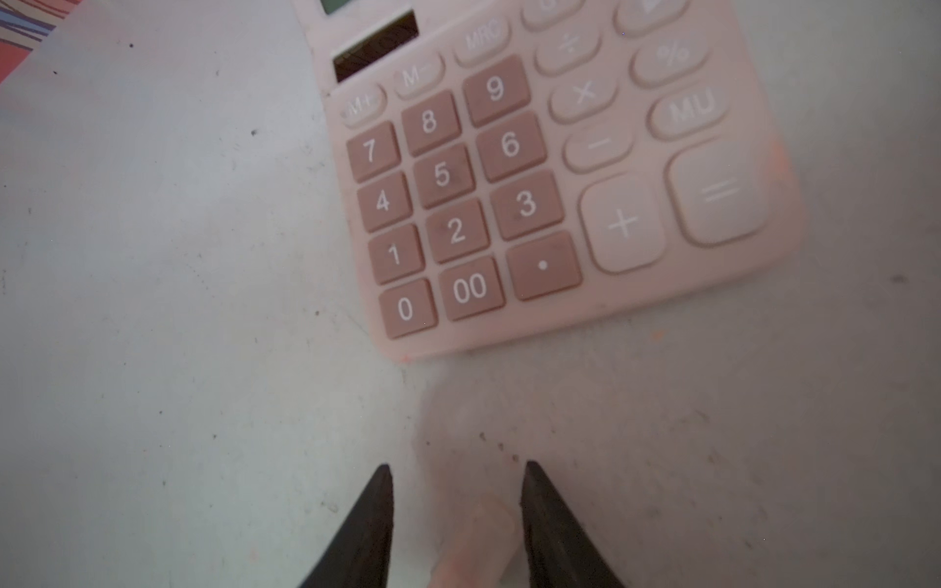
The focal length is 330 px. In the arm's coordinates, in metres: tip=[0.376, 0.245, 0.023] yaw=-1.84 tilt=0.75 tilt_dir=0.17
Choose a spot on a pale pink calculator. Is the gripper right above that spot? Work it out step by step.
Pale pink calculator: pixel (563, 166)
Spot straight below the gripper: (461, 469)
Error right in the picture ~ 0.037 m
Error up in the picture ~ 0.081 m
Picture right, in the arm's axes = (cos(yaw), sin(yaw)) = (cos(-1.84), sin(-1.84)) = (-0.266, -0.964)
Picture up, in the arm's axes = (-sin(yaw), cos(yaw)) = (0.964, -0.266)
Move = error right * picture right + error up * picture up = 0.037 * (-0.266, -0.964) + 0.081 * (0.964, -0.266) = (0.068, -0.057) m
New position = tip + move = (0.376, 0.245) + (0.068, -0.057) = (0.444, 0.188) m
Distance to move = sqrt(0.068**2 + (-0.057)**2) = 0.089 m
Lined up (within 0.02 m)? 0.089 >= 0.02, so no
